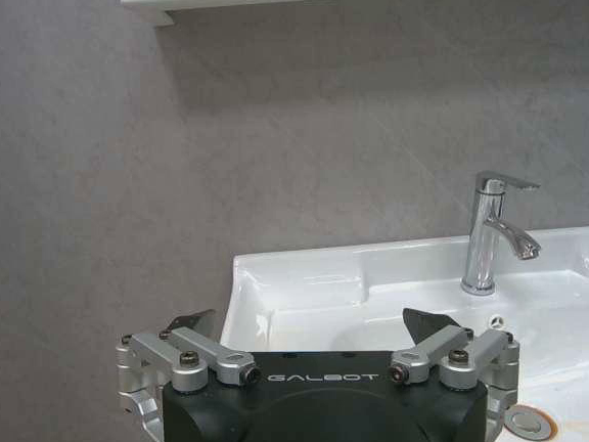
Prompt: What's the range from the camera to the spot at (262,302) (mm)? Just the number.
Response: 636

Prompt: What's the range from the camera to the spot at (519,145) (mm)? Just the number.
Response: 659

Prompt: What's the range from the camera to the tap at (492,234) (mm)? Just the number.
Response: 606

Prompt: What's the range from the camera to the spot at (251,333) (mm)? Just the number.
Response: 558

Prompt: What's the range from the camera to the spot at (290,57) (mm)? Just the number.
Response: 600

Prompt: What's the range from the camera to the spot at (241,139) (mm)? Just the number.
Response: 631

